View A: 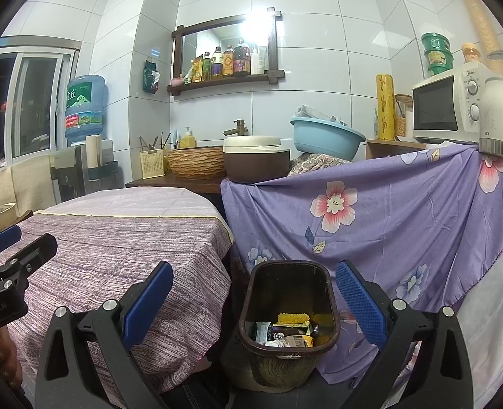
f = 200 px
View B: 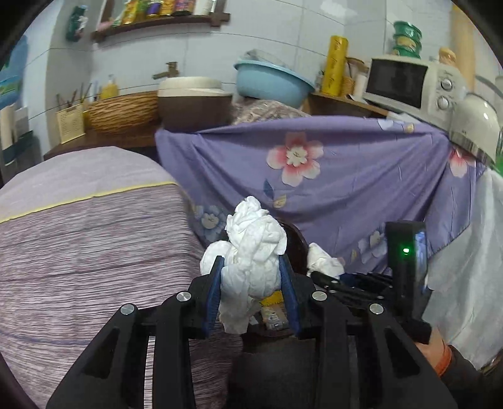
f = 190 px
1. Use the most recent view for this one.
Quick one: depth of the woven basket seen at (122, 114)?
49.2 cm
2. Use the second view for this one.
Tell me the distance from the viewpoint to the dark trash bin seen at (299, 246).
47.8 cm
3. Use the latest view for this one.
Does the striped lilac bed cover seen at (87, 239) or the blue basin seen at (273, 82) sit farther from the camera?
the blue basin
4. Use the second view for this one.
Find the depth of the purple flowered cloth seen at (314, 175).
51.8 cm
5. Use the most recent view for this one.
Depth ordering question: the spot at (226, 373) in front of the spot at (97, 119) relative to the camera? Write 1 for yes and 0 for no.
1
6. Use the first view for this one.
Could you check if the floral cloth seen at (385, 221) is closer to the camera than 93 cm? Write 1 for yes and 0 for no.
1
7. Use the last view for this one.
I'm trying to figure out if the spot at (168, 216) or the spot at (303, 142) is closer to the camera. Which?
the spot at (168, 216)
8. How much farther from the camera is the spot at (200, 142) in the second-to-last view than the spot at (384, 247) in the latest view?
84.2 cm
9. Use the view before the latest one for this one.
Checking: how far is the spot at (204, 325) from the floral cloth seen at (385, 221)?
48.7 cm
